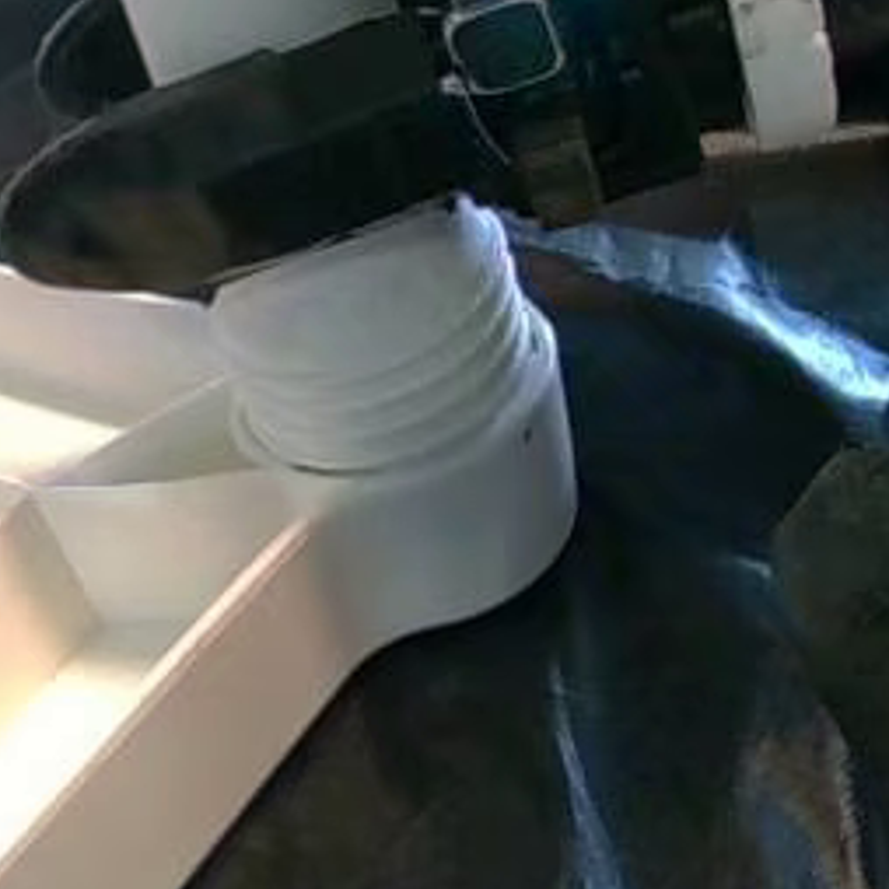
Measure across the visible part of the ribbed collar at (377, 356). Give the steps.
True size ≈ 4.9 cm
Endpoints: (231, 412), (525, 300)
Apparent size = √((525 − 231)² + (412 − 300)²) = 315 px
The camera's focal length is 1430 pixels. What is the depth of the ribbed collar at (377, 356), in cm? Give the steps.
Distance = focal length × true size ÷ apparent size = 1430 × 4.9 ÷ 315 = 22.2 cm
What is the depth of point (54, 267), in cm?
19.6
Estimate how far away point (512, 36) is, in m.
0.164
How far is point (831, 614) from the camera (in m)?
0.095
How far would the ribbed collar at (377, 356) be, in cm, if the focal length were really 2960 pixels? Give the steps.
Distance = focal length × true size ÷ apparent size = 2960 × 4.9 ÷ 315 = 46.0 cm
